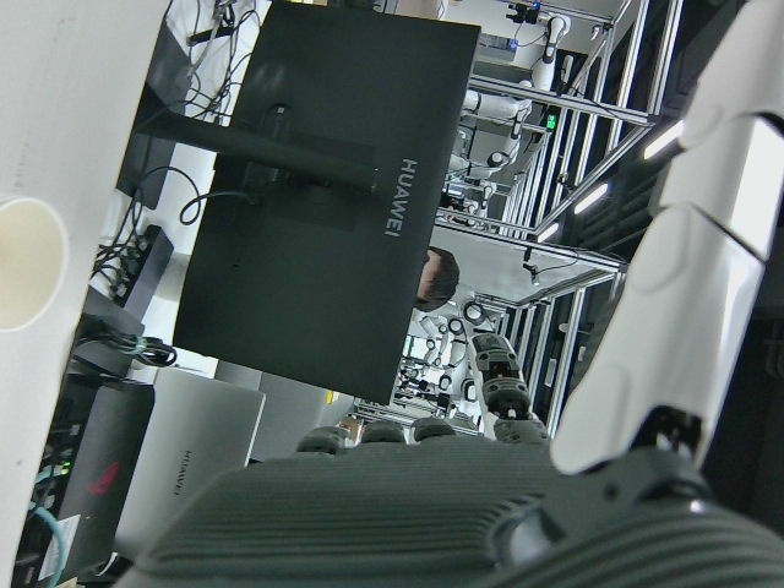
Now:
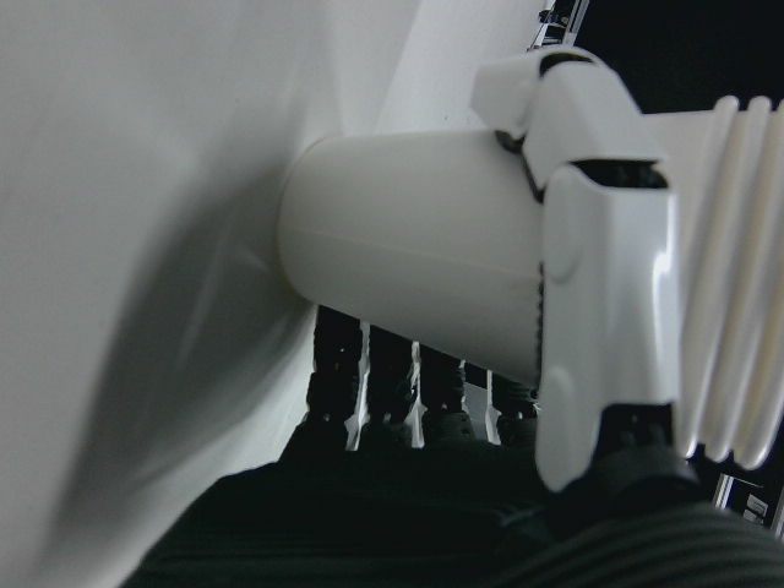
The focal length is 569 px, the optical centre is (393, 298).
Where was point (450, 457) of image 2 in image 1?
on the gripper
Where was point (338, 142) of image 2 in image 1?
out of view
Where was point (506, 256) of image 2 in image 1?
out of view
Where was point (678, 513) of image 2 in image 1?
on the gripper
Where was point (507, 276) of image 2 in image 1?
out of view
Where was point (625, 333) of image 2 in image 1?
out of view
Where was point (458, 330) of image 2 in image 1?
out of view
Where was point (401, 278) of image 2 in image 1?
out of view
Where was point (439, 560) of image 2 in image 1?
on the gripper
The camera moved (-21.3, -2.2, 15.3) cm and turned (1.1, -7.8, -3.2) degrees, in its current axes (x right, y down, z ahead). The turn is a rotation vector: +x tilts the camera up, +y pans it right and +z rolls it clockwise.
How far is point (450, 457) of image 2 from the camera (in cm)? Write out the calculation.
Match in image 1: it moves with the camera, so can't triangulate
Estimated depth: about 11.4 cm
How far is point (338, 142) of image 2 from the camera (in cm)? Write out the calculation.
Match in image 1: out of view, so can't triangulate
Estimated depth: about 17.5 cm
